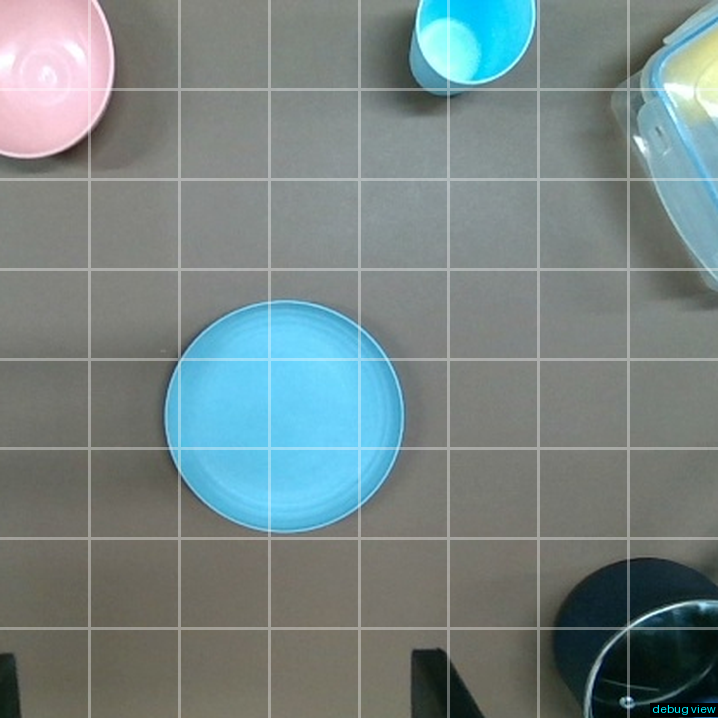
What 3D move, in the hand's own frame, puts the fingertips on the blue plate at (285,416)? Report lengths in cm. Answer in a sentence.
Move the gripper 3.6 cm to the right, 1.2 cm up and 41.4 cm forward.
